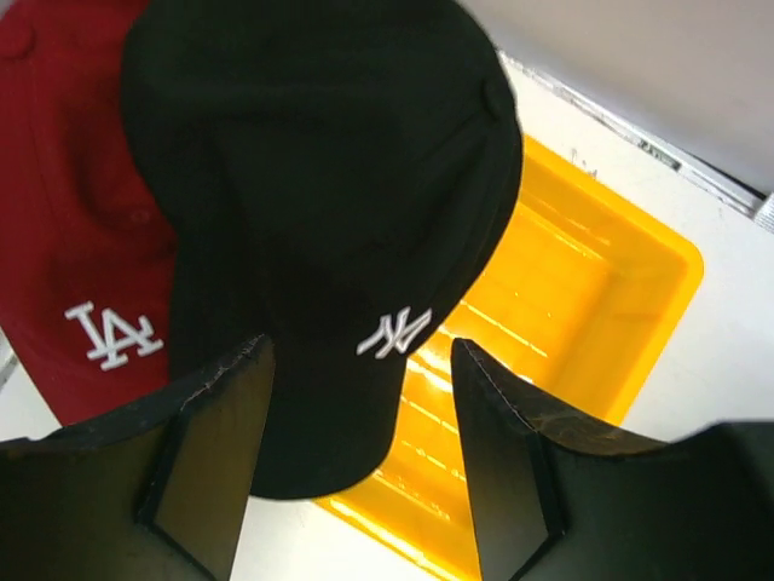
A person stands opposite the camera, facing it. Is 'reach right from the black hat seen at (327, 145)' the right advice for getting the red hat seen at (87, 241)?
Yes
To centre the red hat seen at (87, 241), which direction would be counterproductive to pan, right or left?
Right
